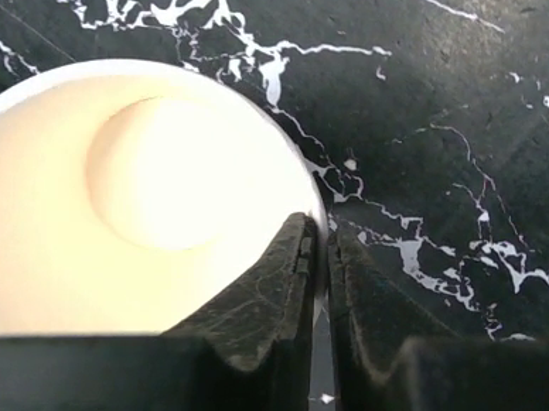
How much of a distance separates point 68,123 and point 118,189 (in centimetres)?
2.7

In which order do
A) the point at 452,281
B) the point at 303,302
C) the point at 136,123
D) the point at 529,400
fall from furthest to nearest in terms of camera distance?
the point at 452,281 → the point at 136,123 → the point at 303,302 → the point at 529,400

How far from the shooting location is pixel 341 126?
224mm

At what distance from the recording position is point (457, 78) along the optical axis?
20.0 cm

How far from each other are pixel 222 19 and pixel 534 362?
22.4 centimetres

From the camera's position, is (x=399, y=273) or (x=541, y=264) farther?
(x=399, y=273)

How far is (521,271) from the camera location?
8.07 inches

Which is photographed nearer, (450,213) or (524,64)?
(524,64)

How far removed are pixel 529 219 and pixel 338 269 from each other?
0.383ft

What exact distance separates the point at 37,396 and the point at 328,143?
0.200 metres

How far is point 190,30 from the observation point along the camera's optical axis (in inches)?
9.68

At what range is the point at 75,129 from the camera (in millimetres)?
165

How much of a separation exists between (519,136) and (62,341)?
0.187 m

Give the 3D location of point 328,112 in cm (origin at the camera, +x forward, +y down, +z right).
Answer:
(22.5, -3.5, 2.1)

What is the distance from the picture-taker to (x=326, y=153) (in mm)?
230

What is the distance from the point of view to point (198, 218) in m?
0.189

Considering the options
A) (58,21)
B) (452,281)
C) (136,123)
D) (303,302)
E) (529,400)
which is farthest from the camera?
(58,21)

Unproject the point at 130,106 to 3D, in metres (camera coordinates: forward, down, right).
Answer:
(0.168, -0.027, -0.038)

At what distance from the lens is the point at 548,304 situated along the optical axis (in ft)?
0.666

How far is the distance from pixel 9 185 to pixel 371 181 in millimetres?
121

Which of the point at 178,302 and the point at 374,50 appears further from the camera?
the point at 374,50

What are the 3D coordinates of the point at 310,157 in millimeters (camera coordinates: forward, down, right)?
(233, -19, 14)

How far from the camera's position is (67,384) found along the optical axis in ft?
0.110
